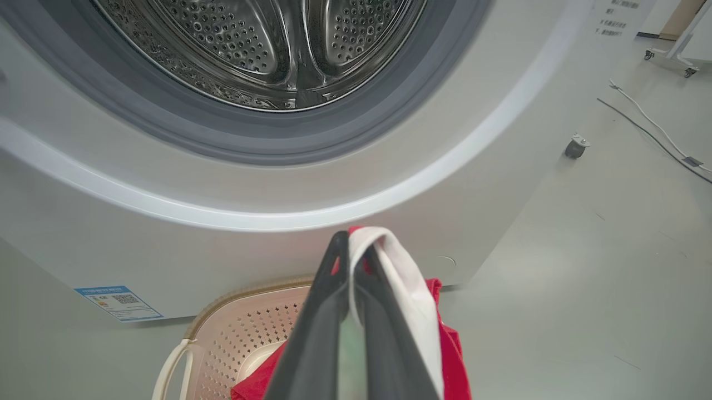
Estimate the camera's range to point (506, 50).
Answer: approximately 211 mm
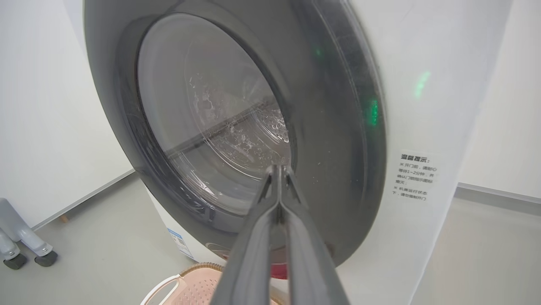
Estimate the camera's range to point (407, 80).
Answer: approximately 155 mm
